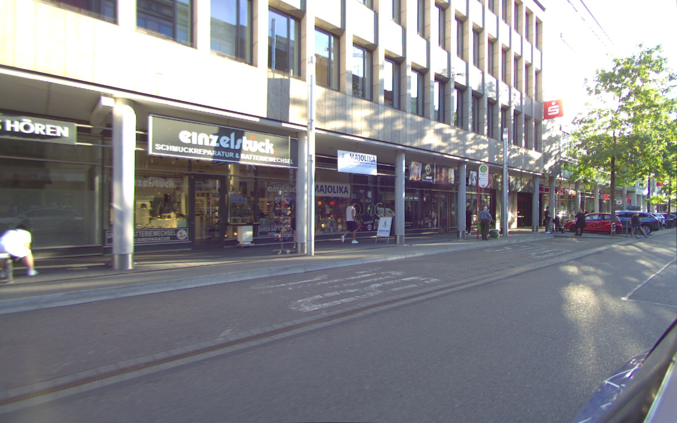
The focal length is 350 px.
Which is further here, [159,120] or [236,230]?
[236,230]

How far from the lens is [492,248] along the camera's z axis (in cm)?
1358

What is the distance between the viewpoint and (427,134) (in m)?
15.4

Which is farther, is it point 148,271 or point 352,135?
point 352,135

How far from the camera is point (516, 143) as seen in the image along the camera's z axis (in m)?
21.3

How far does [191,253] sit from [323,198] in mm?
8621

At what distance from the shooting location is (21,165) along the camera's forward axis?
1390 centimetres

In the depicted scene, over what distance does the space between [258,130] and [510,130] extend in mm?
16995

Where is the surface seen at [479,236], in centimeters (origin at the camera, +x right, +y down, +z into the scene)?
(727, 138, 1746)

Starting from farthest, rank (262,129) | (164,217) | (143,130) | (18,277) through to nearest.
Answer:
(164,217), (262,129), (143,130), (18,277)

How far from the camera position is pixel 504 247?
14129 mm

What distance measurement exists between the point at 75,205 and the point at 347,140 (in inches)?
347

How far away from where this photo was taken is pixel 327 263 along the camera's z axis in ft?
30.0

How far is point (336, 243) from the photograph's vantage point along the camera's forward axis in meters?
14.2

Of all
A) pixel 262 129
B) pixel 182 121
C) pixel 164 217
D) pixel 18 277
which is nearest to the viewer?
pixel 18 277

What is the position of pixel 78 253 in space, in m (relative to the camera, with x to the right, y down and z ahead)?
(-7.37, 1.29, 10.11)

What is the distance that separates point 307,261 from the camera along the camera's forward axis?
8827 mm

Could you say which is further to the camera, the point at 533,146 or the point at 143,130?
the point at 533,146

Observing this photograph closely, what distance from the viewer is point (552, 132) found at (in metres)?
25.4

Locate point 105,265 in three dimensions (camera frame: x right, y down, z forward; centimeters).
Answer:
(-548, 135, 838)

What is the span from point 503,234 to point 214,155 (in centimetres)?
1558

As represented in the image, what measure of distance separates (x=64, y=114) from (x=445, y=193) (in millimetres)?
21455

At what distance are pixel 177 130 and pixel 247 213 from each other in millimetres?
5288
